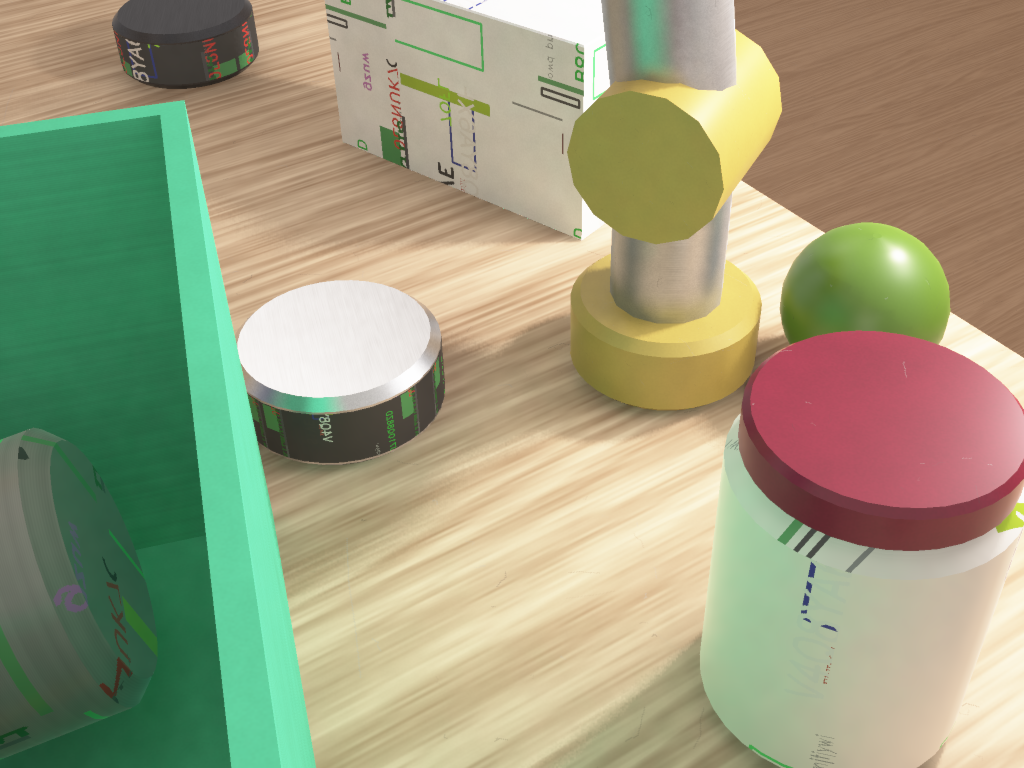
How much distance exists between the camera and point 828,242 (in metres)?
0.480

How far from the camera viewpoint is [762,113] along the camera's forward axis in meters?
0.449

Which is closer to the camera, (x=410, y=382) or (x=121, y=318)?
(x=121, y=318)

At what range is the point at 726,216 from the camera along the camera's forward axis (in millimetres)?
467

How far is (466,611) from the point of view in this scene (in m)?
0.420

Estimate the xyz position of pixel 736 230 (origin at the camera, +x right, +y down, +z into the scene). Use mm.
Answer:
(111, -76, 602)

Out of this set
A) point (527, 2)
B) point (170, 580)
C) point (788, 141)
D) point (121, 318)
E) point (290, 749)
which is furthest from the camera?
point (788, 141)

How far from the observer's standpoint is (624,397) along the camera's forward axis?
49.5cm

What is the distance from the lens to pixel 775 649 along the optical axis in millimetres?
335

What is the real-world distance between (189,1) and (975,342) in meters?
0.510

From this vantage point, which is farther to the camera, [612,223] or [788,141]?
[788,141]

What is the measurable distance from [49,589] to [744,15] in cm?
302.7

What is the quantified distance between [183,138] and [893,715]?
25.3 centimetres

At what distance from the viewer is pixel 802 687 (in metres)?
0.337

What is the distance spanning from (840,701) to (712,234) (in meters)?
0.194

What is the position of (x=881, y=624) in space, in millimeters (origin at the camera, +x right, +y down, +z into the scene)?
(95, 62, 312)

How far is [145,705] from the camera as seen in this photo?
0.390 metres
